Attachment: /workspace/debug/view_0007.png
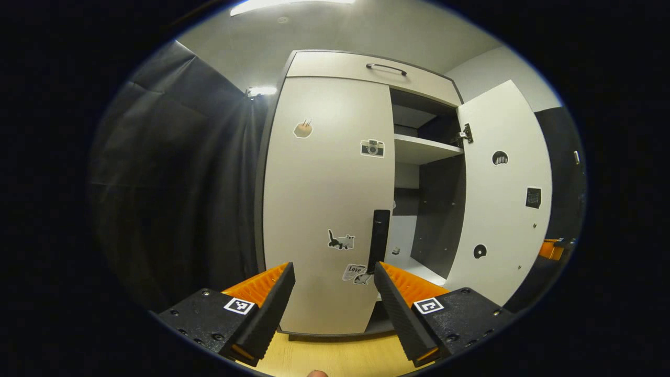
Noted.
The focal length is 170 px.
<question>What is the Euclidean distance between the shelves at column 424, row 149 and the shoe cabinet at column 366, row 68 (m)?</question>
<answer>Roughly 0.286 m</answer>
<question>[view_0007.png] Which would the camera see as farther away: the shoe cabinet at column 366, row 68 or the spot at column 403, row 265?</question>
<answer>The spot at column 403, row 265</answer>
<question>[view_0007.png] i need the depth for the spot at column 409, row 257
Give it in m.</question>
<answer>Roughly 0.606 m</answer>
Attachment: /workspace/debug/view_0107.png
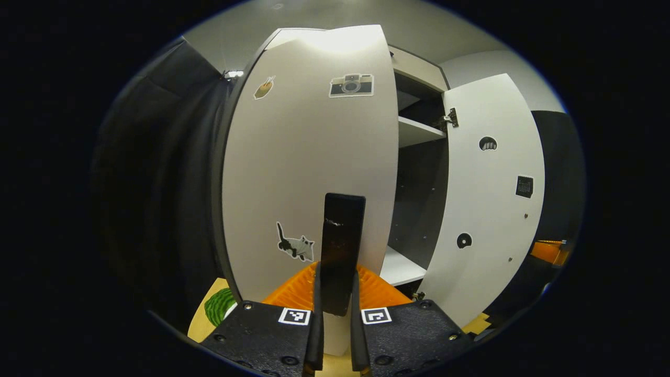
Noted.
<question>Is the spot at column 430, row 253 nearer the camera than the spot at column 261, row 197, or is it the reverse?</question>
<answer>The spot at column 261, row 197</answer>
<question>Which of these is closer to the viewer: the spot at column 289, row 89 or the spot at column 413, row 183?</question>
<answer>The spot at column 289, row 89</answer>
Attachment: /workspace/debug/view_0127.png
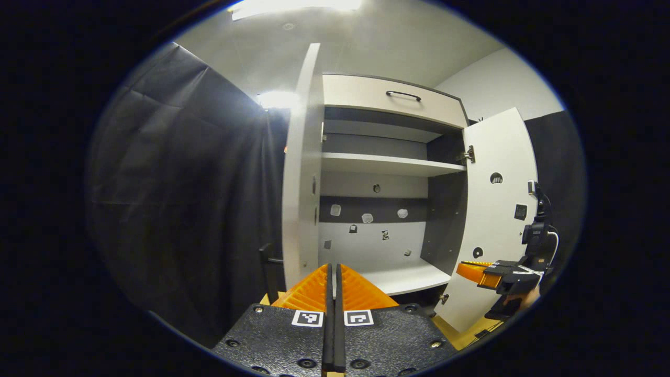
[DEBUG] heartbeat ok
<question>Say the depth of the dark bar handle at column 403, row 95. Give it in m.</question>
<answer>Roughly 0.389 m</answer>
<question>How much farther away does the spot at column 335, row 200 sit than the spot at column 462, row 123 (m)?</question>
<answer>Roughly 0.258 m</answer>
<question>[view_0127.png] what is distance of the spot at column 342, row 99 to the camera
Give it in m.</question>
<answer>Roughly 0.379 m</answer>
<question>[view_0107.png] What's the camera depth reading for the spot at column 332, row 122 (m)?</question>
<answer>Roughly 0.154 m</answer>
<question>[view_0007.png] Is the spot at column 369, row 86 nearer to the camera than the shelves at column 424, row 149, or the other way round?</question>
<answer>The spot at column 369, row 86</answer>
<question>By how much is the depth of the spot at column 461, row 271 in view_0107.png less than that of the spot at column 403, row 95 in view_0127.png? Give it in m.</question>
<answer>0.134 m</answer>
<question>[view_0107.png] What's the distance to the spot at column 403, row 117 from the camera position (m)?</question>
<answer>Roughly 0.543 m</answer>
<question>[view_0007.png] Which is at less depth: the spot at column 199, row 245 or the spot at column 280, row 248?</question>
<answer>The spot at column 280, row 248</answer>
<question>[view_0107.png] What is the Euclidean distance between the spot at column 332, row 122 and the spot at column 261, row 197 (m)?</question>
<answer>Roughly 0.127 m</answer>
